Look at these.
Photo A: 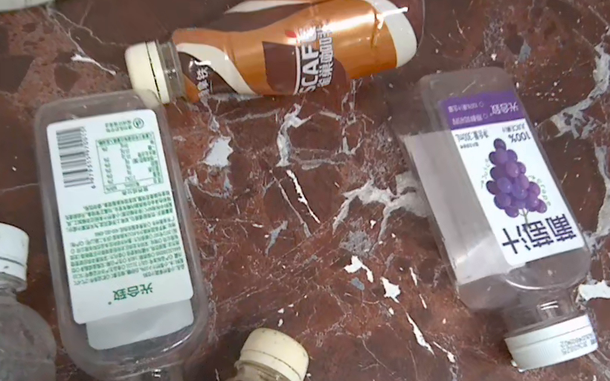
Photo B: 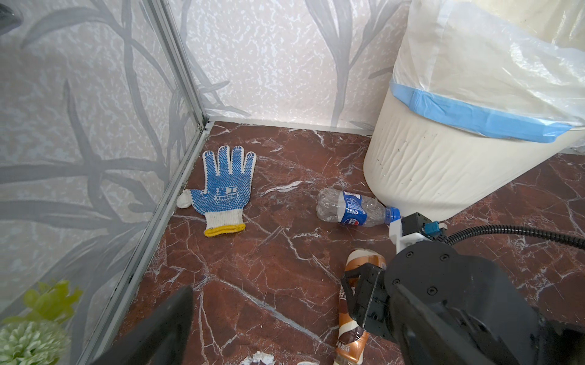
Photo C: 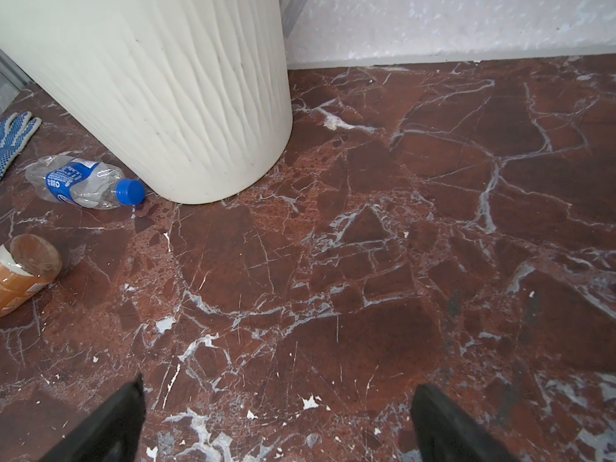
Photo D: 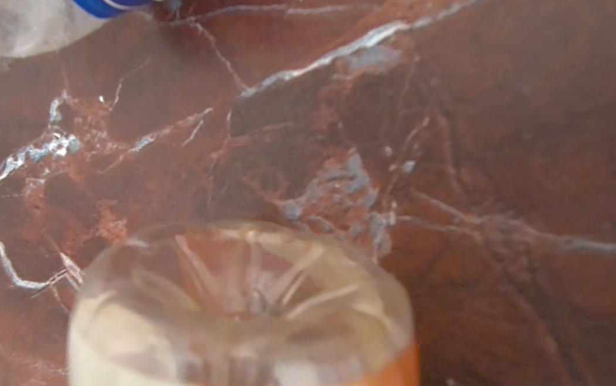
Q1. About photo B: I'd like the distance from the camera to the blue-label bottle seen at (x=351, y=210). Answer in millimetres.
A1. Its depth is about 372 mm.

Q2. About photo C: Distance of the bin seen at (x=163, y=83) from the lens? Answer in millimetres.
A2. That's 204 mm.

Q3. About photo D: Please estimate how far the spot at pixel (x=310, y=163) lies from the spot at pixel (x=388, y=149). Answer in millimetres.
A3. It's about 19 mm.

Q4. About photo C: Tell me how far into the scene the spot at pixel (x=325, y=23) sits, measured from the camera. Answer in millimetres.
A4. Somewhere near 415 mm.

